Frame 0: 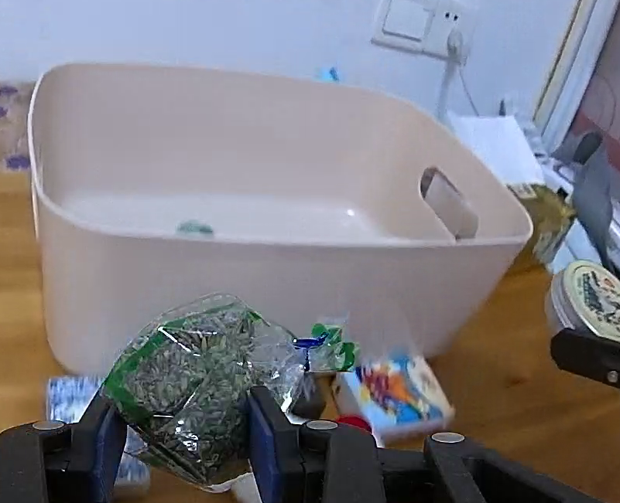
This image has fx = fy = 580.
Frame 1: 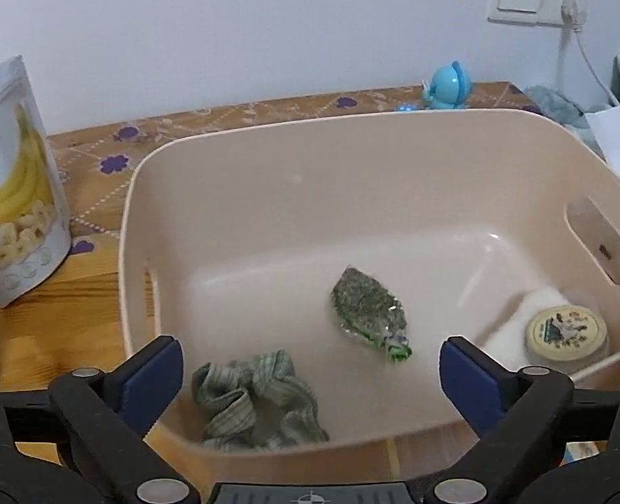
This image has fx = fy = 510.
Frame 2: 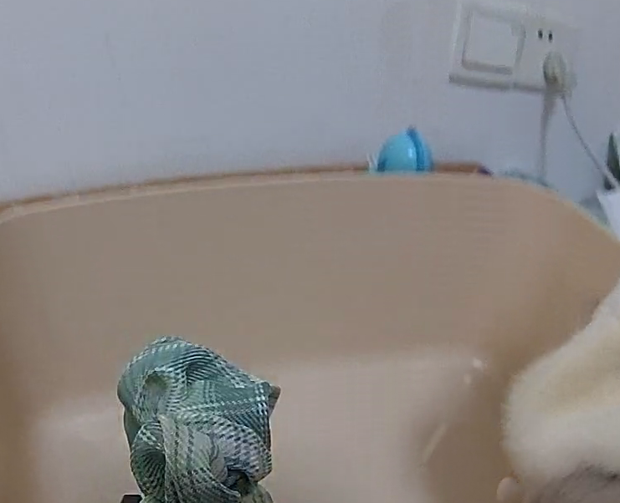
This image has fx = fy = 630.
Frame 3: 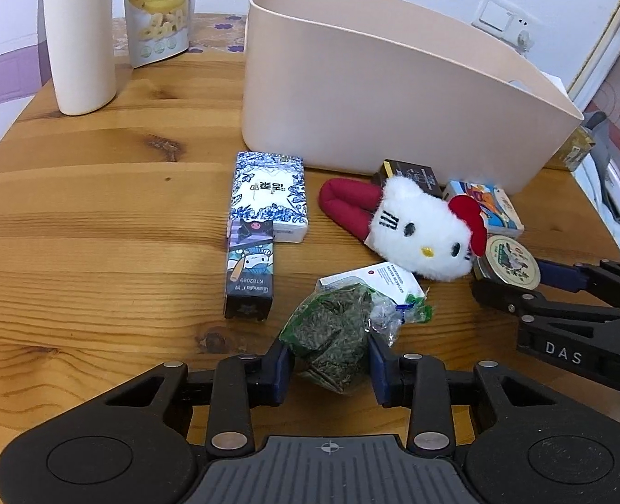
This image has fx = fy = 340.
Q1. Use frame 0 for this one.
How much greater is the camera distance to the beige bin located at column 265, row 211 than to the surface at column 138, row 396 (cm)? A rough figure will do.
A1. 35 centimetres.

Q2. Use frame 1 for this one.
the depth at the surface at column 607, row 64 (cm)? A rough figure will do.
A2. 69 centimetres.

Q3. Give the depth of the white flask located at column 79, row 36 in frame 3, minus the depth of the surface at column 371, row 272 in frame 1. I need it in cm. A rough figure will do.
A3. -18 centimetres.

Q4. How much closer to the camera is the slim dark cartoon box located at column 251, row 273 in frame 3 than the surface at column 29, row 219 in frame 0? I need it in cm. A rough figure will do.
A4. 22 centimetres.

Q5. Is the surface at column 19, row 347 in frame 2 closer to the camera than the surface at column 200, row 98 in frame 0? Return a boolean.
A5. True

